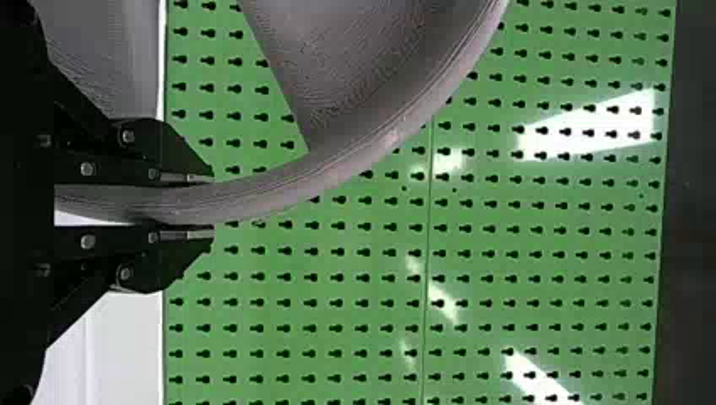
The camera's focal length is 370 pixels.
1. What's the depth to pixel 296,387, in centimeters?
About 69.5 centimeters.
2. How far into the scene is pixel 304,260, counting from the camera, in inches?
About 27.1 inches.
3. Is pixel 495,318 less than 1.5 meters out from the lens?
Yes.
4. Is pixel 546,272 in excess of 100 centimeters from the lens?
No.
